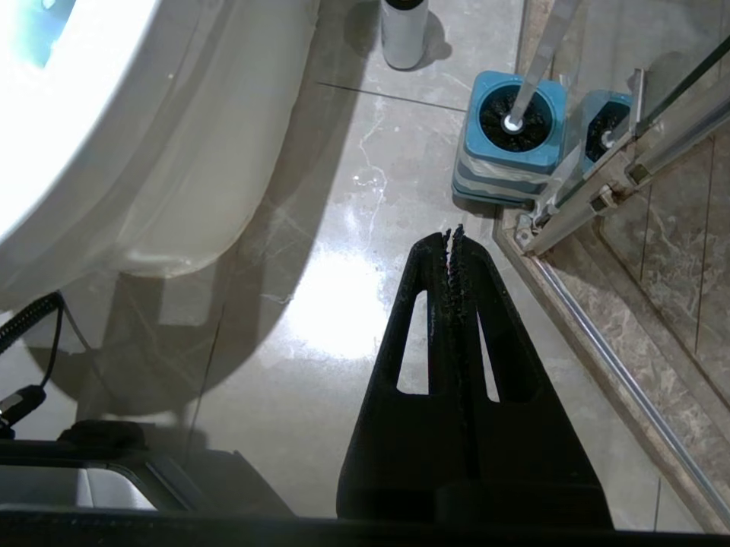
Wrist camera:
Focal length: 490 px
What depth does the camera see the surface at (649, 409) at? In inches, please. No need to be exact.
around 22 inches
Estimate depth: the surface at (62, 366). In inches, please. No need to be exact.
around 26 inches
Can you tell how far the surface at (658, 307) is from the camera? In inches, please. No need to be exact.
around 24 inches
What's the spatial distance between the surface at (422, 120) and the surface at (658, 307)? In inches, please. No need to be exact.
around 16 inches
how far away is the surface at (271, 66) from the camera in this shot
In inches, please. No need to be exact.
around 24 inches
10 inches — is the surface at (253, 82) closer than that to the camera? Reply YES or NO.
NO
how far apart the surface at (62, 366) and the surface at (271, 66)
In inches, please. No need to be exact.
around 18 inches
